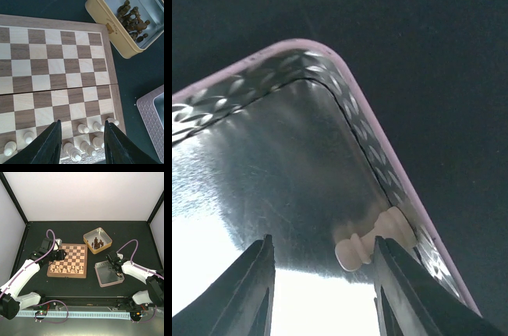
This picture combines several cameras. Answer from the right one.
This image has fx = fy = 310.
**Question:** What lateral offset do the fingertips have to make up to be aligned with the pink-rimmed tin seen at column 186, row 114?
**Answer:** 4.6 cm left

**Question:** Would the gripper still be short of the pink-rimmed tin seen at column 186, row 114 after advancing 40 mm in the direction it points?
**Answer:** No

